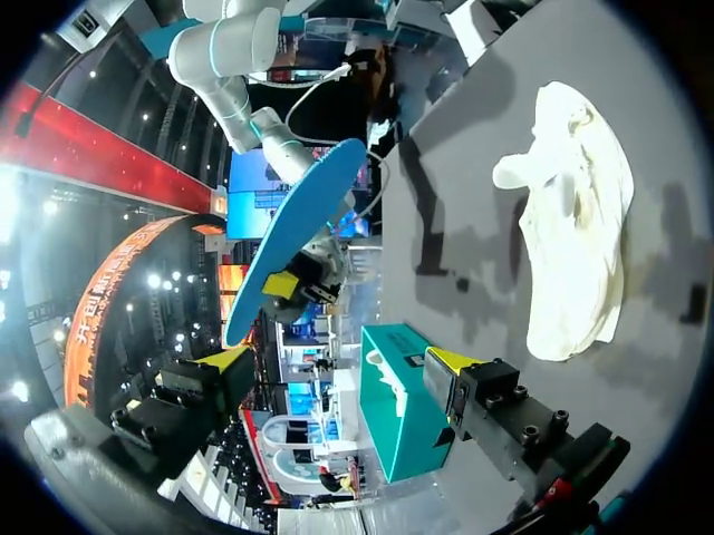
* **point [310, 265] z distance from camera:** 13.2 inches.
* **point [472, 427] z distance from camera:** 2.2 inches.
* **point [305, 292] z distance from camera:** 12.4 inches.
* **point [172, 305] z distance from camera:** 185.3 inches.
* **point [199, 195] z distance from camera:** 194.0 inches.
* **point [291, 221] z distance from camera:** 8.0 inches.
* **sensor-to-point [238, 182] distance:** 80.0 inches.
